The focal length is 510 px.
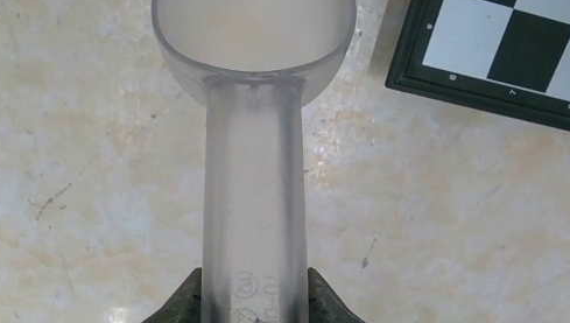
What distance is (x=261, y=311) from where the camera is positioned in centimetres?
10.8

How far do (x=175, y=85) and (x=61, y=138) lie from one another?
0.071 m

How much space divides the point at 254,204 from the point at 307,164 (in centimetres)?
18.2

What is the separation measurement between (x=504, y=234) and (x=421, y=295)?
0.067 meters

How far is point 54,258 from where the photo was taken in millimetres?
301

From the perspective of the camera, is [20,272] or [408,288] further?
[408,288]

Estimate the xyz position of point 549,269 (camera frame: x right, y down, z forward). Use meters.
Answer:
(0.181, 0.074, 0.342)

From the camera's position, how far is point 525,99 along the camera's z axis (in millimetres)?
276

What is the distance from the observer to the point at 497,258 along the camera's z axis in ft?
1.095

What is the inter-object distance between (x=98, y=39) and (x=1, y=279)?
16.2 centimetres

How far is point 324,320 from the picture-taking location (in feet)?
0.323

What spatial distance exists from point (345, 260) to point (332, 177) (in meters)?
0.059

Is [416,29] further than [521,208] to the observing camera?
No

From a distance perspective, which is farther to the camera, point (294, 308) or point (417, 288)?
point (417, 288)

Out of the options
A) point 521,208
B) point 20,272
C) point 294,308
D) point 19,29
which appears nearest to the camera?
point 294,308

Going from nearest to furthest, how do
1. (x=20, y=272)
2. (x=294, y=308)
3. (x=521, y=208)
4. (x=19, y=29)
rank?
(x=294, y=308) < (x=19, y=29) < (x=20, y=272) < (x=521, y=208)

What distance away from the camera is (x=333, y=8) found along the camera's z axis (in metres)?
0.143

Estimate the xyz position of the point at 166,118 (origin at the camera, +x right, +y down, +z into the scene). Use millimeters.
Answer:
(-66, -23, 280)

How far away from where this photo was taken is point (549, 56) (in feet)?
0.884

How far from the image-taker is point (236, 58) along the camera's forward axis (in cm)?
13.1

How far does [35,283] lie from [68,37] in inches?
6.05

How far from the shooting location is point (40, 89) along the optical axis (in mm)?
268

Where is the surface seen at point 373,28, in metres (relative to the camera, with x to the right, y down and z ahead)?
(0.047, -0.070, 0.276)
